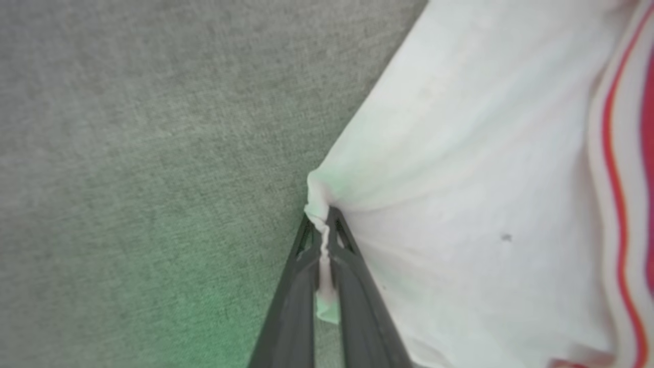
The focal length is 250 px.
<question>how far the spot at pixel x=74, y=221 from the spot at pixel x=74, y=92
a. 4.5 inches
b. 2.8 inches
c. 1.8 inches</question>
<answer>c.</answer>
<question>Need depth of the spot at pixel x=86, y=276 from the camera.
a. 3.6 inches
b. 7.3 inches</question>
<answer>a.</answer>
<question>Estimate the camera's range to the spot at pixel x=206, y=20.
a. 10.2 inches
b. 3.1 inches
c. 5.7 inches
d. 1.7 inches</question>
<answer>b.</answer>
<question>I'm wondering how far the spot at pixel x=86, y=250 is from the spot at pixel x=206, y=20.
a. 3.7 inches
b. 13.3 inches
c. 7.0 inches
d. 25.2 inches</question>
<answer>a.</answer>
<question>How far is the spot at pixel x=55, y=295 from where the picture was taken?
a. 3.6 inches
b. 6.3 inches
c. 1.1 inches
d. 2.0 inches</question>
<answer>a.</answer>
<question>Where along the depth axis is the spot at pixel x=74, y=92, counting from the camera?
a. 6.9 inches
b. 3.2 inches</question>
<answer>b.</answer>
